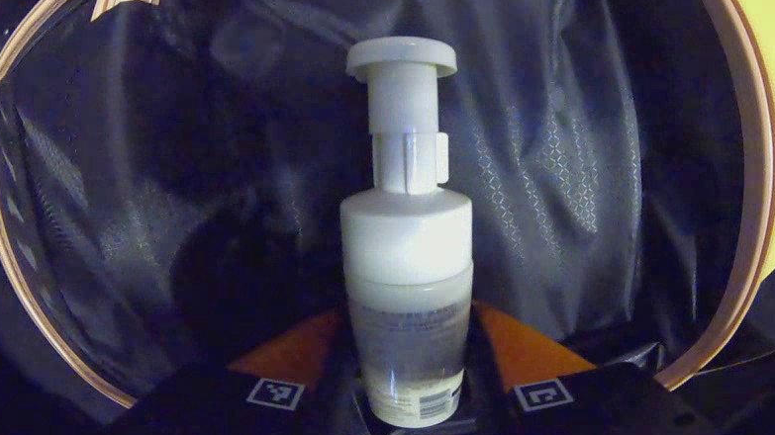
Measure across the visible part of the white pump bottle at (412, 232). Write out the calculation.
Real span ≈ 3.9 cm
Endpoints: (342, 234), (472, 232)
Span in pixels = √((472 − 342)² + (234 − 232)²) = 130 px
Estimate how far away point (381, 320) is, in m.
0.090
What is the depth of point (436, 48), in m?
0.090
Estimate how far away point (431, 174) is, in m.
0.095
